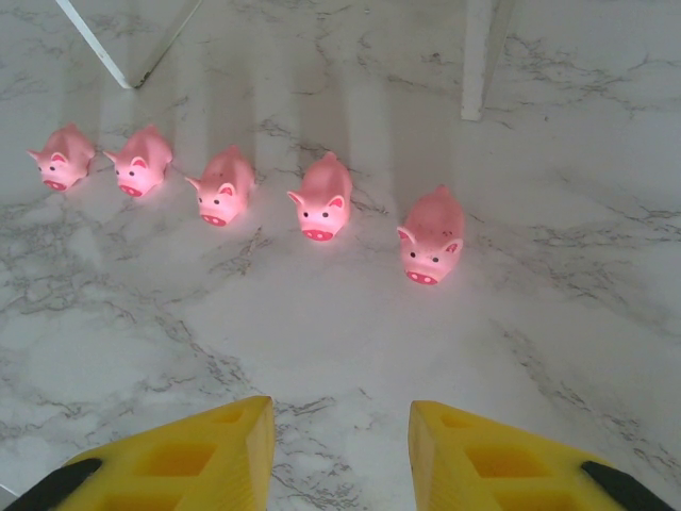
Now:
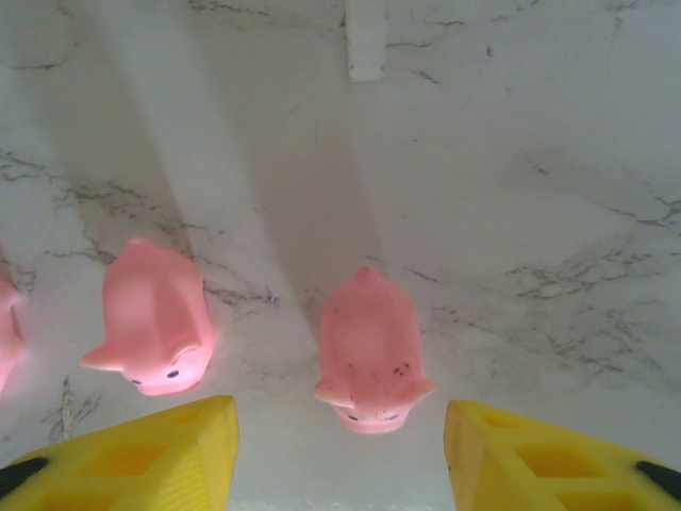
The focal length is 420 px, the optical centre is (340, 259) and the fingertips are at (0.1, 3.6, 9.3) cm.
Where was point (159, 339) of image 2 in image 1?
[325, 194]
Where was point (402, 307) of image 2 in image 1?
[456, 207]
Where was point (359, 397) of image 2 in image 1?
[419, 239]
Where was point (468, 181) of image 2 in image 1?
[517, 176]
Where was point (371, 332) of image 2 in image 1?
[435, 211]
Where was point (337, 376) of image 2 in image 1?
[411, 228]
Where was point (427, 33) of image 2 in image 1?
[511, 106]
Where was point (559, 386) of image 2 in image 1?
[550, 297]
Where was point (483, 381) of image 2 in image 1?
[499, 282]
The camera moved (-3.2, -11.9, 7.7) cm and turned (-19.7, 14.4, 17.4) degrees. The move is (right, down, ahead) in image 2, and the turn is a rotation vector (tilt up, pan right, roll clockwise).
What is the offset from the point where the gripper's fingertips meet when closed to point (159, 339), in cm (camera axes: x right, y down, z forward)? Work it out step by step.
Match in image 1: (325, 194)
Lens distortion: small
Corrected for the turn = (325, 194) rotated by (19.7, -14.4, -17.4) degrees = (161, 52)
Parallax in y = 52 − 339 = -287 px
Pixels from centre = 52 − 259 = -207 px
Depth = (focal length × move down − pixels from centre × move ahead) / parallax = (420 × (-11.9) − (-207) × 7.7) / (-287) = (-4998 − (-1593.9)) / (-287) = -3404.1 / (-287) = 11.9 cm
Right of the camera = (x − centre x) × depth / focal length = (159 − 340) × 11.9 / 420 = -5.1 cm
Down from the camera = (y − centre y) × depth / focal length = (339 − 259) × 11.9 / 420 = 2.3 cm
Offset = (right, down, depth) − fingertips = (-5.1, 2.3, 11.9) − (0.1, 3.6, 9.3) = (-5.2, -1.3, 2.6) cm
If I closed now, would that point be between the fingertips? no
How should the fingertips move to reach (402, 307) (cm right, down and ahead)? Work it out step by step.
Match in image 1: (456, 207)
Lens distortion: small
Corrected for the turn = (456, 207) rotated by (19.7, -14.4, -17.4) degrees = (310, 33)
Parallax in y = 33 − 307 = -274 px
Pixels from centre = 33 − 259 = -226 px
Depth = (focal length × move down − pixels from centre × move ahead) / parallax = (420 × (-11.9) − (-226) × 7.7) / (-274) = (-4998 − (-1740.2)) / (-274) = -3257.8 / (-274) = 11.9 cm
Right of the camera = (x − centre x) × depth / focal length = (402 − 340) × 11.9 / 420 = 1.8 cm
Down from the camera = (y − centre y) × depth / focal length = (307 − 259) × 11.9 / 420 = 1.4 cm
Offset = (right, down, depth) − fingertips = (1.8, 1.4, 11.9) − (0.1, 3.6, 9.3) = (1.7, -2.2, 2.6) cm
If I closed now, would that point be between the fingertips? no
